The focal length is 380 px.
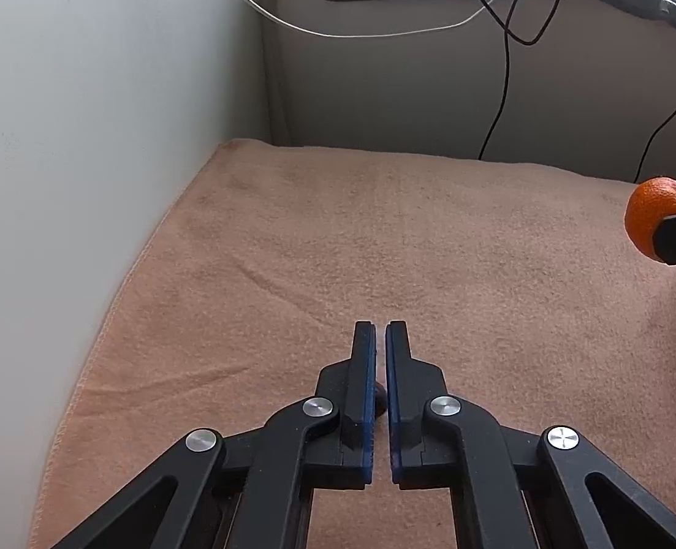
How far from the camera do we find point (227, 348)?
18.1 cm

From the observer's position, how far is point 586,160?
1.282ft

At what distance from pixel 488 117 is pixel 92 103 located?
0.390 meters

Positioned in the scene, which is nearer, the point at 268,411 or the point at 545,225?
the point at 268,411

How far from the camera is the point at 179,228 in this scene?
0.771ft

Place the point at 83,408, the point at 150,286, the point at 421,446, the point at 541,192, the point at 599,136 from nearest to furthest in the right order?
1. the point at 421,446
2. the point at 83,408
3. the point at 150,286
4. the point at 541,192
5. the point at 599,136

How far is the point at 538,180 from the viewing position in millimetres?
266

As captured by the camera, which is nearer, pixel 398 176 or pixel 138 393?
pixel 138 393

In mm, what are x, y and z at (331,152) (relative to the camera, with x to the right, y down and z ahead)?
(-6, -98, 294)

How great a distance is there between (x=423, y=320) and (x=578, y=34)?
1.202 ft

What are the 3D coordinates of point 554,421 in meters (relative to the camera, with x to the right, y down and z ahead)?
(0.099, 0.072, 0.146)

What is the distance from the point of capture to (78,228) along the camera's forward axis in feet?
0.508

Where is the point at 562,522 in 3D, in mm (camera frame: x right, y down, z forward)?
(40, 49, 50)

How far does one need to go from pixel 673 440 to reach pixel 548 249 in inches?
5.81

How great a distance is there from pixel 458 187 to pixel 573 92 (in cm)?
24.1

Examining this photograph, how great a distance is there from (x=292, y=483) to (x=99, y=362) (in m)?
0.154

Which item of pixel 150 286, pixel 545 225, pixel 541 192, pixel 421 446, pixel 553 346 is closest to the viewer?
pixel 421 446

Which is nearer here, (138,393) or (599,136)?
(138,393)

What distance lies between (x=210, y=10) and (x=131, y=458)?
1.006 ft

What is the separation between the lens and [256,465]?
69 millimetres

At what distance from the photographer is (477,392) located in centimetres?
16.0

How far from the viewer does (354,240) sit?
0.751ft

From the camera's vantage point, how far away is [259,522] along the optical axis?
0.055 metres
